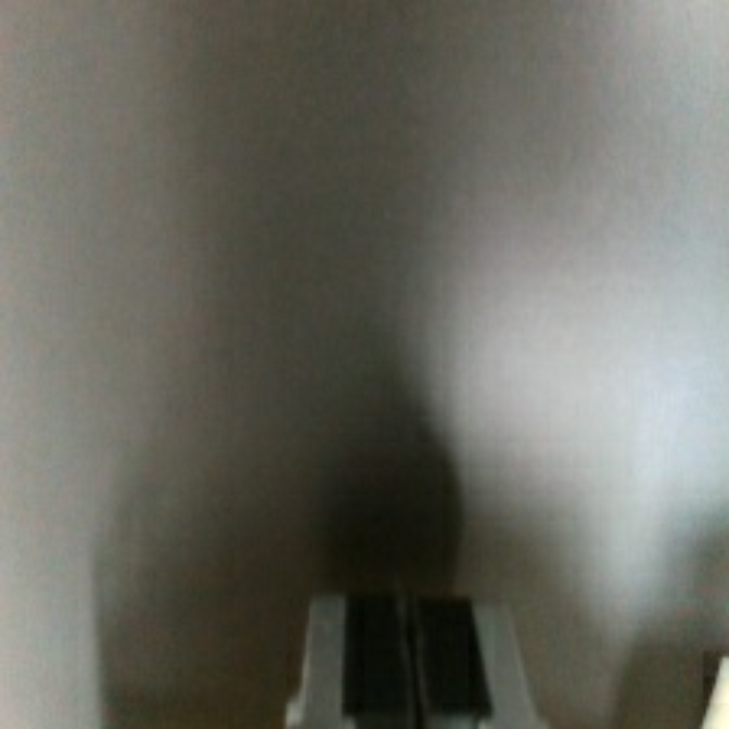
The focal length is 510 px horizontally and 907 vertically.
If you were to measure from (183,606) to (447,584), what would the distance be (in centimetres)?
4.4

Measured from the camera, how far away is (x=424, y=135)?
0.066 m

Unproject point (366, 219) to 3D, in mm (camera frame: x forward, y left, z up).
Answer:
(69, 0, 11)

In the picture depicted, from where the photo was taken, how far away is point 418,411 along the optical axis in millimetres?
77

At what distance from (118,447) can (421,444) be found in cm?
4.6

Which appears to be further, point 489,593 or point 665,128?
point 489,593

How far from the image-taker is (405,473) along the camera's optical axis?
80 millimetres

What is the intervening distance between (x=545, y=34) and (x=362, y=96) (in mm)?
23

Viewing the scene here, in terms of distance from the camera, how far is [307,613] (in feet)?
0.287

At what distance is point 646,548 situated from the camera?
3.37 inches

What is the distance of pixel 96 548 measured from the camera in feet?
0.271

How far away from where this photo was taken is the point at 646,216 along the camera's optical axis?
70 mm

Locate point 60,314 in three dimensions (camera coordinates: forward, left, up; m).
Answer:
(0.071, 0.043, 0.003)

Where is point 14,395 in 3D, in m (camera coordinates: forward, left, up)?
(0.075, 0.052, -0.003)

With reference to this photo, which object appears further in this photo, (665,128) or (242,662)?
(242,662)

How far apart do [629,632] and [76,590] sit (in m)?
0.094

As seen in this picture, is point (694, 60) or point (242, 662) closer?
point (694, 60)

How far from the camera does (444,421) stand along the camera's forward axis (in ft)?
0.255

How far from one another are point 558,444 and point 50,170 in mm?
74

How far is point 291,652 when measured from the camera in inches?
3.53
